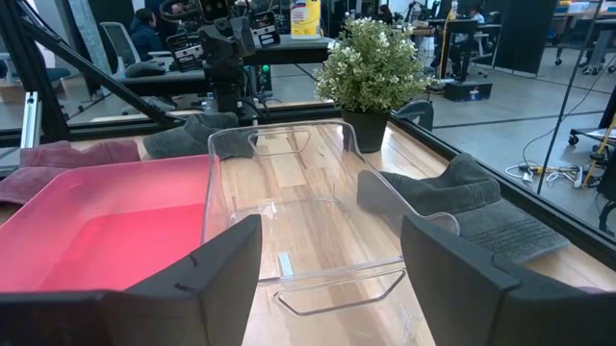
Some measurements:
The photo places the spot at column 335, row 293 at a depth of 30.0 cm.
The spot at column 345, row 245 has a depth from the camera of 35.7 cm.
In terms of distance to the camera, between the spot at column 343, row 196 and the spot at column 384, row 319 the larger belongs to the spot at column 343, row 196.
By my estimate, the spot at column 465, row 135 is 290.4 cm from the camera.
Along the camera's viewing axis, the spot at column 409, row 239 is 9.9 cm out.
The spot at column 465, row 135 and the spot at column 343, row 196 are 288.1 cm apart.
